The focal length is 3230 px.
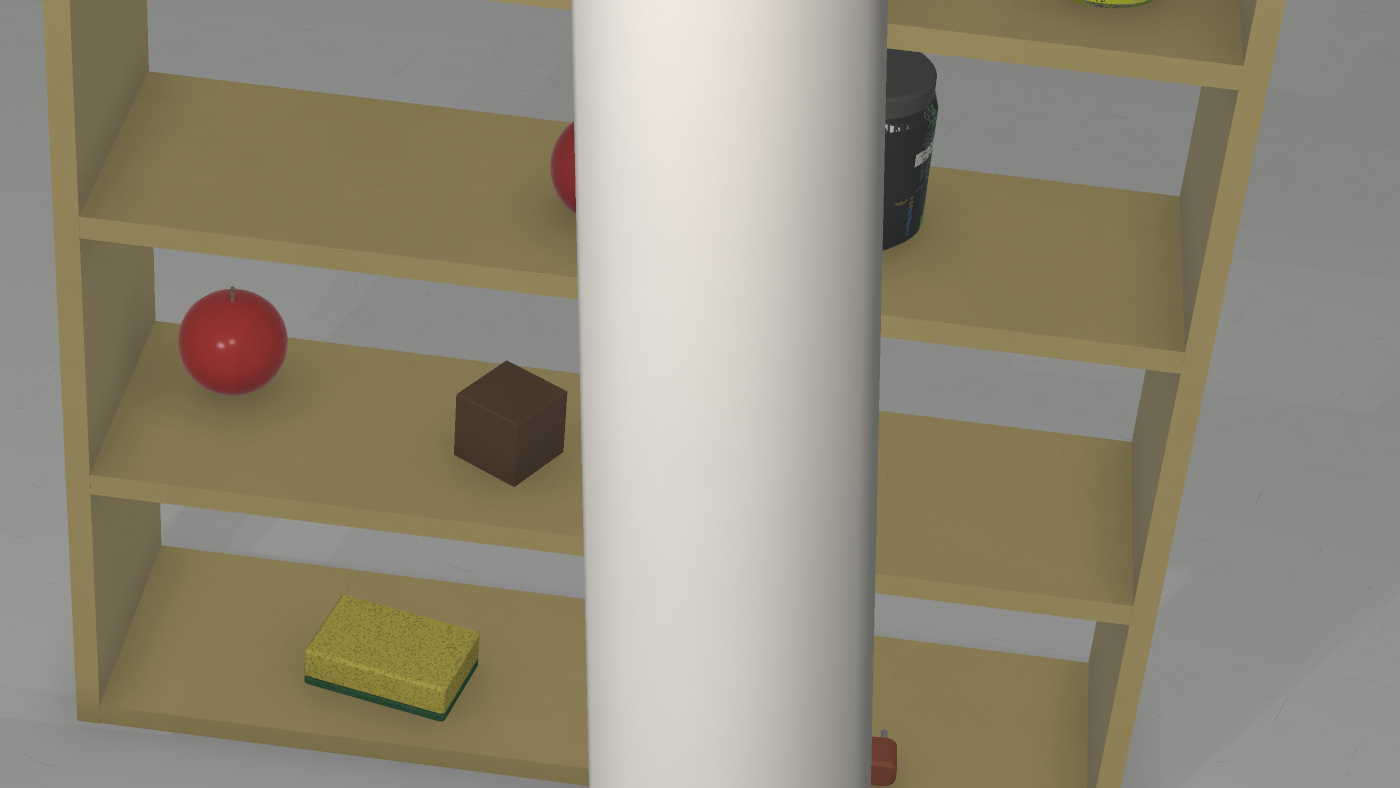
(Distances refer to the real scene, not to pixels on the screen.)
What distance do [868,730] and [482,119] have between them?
4.266ft

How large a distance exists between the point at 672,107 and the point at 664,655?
0.413 feet

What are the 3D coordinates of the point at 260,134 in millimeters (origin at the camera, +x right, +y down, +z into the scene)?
(-266, -157, 1959)

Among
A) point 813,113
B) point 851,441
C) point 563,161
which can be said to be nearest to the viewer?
point 813,113

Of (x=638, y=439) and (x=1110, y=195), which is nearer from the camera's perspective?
(x=638, y=439)

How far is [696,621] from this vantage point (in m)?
0.687

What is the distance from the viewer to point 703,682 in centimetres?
69.3

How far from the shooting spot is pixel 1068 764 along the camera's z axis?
2.122 metres

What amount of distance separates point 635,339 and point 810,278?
0.127 ft

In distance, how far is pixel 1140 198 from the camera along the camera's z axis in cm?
197.8

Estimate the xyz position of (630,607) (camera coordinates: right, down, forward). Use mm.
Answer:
(-15, 46, 694)

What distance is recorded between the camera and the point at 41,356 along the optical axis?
2.422 metres

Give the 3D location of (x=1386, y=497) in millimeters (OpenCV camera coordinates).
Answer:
(512, 77, 2410)

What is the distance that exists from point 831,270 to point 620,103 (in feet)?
0.183

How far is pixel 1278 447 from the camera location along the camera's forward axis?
8.040ft

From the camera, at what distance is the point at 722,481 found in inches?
26.45

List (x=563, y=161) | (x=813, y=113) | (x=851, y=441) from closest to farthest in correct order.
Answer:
(x=813, y=113) < (x=851, y=441) < (x=563, y=161)

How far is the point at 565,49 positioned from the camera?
2.848m

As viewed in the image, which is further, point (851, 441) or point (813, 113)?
point (851, 441)

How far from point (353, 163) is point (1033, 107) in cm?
102.6

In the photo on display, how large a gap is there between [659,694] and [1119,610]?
1.293 metres

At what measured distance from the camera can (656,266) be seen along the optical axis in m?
0.655

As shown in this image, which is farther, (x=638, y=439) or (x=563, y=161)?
(x=563, y=161)
